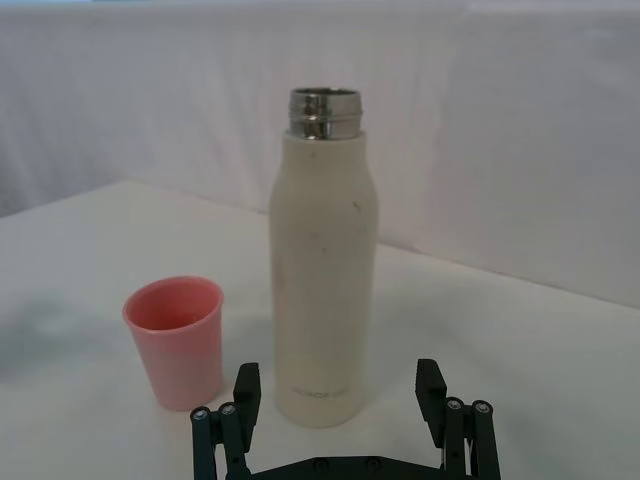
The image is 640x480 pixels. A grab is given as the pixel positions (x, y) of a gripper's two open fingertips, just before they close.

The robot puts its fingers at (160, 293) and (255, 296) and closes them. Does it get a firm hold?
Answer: No

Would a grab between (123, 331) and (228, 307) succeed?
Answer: Yes

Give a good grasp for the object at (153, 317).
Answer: [[119, 334], [236, 343]]

